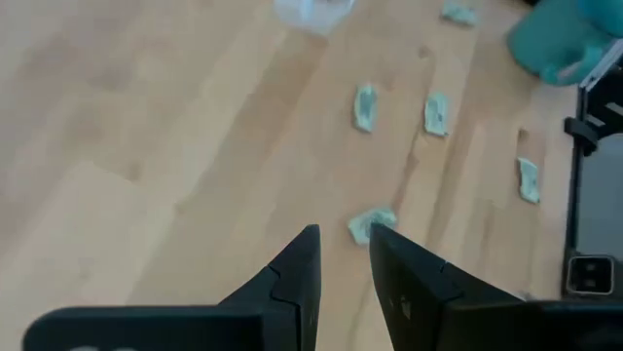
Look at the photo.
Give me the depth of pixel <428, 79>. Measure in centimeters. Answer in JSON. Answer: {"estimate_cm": 40.4}
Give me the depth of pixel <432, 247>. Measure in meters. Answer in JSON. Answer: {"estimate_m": 0.333}
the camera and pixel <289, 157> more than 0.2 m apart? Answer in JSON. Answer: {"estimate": true}
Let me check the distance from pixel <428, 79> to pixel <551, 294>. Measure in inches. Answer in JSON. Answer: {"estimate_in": 11.5}
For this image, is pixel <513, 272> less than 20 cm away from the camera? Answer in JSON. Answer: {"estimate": false}
